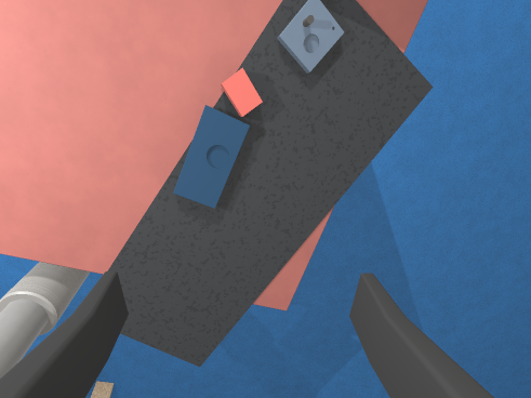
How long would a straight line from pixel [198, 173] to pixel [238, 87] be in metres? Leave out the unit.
0.128

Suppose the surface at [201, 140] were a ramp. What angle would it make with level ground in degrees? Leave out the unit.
0

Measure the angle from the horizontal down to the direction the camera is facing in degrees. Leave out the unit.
69

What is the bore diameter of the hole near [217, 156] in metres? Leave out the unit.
0.033

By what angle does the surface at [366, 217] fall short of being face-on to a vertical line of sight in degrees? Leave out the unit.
0

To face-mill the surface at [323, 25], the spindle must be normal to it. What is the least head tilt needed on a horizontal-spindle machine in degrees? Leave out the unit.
90

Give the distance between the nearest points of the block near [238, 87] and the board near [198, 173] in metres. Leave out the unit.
0.006

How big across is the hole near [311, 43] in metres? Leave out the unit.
0.022

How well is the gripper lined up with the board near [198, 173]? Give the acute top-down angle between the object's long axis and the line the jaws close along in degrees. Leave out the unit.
67

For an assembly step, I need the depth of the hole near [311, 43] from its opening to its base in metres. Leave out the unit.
0.004

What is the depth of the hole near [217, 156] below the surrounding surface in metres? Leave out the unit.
0.004

